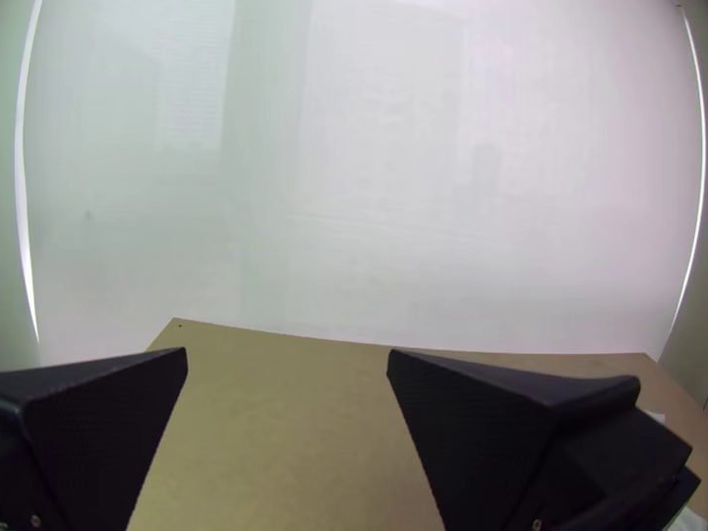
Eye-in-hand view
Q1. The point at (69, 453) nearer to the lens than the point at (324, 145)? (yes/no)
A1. yes

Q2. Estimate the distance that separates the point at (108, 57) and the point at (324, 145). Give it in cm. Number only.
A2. 43.6

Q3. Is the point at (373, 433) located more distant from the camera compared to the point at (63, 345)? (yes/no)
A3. no

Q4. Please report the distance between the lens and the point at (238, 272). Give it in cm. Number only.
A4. 54.7

